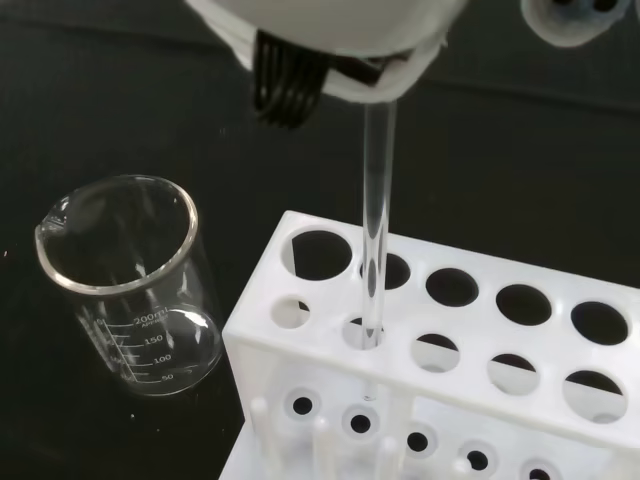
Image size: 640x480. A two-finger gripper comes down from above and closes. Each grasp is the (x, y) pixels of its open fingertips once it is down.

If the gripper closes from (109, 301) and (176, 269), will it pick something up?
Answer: No

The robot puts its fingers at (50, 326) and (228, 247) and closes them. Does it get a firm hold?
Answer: Yes

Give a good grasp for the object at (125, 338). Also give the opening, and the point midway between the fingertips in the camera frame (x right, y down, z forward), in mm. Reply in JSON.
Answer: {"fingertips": [[39, 312], [227, 234]], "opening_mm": 90, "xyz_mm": [-86, 14, 287]}

